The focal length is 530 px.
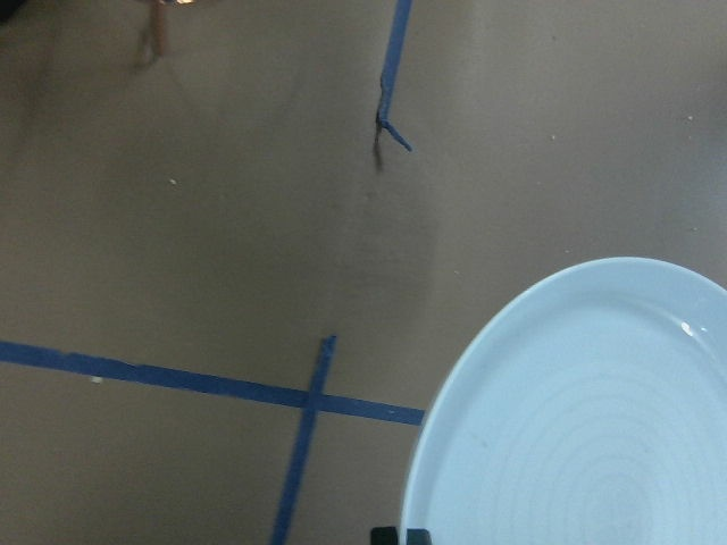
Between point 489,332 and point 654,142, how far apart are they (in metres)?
0.330

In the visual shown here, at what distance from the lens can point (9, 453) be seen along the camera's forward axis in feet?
0.827

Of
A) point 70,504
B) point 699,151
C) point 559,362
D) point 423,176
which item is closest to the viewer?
point 559,362

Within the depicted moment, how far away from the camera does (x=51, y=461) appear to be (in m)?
0.258

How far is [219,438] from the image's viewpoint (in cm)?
28.8

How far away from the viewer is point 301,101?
1.034 ft

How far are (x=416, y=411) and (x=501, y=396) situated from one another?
0.155m

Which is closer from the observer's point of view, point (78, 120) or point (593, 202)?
point (78, 120)

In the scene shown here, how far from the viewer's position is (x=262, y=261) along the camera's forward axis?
0.302 meters

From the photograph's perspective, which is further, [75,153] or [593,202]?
[593,202]

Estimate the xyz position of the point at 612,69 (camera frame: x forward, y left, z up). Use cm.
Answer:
(40.7, -19.2, 15.9)

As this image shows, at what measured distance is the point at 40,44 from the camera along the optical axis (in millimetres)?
267

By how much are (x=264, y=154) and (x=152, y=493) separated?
19.3 cm

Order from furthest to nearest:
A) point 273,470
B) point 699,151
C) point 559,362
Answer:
point 699,151
point 273,470
point 559,362

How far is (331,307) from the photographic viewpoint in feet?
1.034

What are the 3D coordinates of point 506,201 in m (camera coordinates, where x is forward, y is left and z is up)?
(0.365, -0.098, 0.051)

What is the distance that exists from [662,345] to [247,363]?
0.204 meters

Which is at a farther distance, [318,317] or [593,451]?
[318,317]

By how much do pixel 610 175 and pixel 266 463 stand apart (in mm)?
320

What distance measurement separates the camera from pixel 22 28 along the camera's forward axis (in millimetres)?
264

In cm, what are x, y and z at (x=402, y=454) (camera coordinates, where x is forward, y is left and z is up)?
(32.8, -2.4, -11.1)

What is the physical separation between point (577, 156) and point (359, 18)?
7.30 inches

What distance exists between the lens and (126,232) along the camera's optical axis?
277mm
